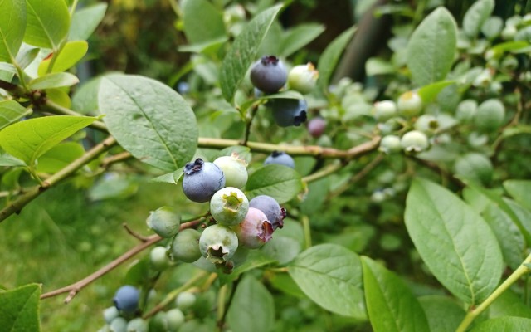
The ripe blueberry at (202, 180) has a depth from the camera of 8 inches.
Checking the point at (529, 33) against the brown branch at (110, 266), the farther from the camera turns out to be the point at (529, 33).
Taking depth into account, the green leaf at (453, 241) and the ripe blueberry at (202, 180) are 4 inches apart.
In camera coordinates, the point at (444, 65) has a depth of 12 inches.
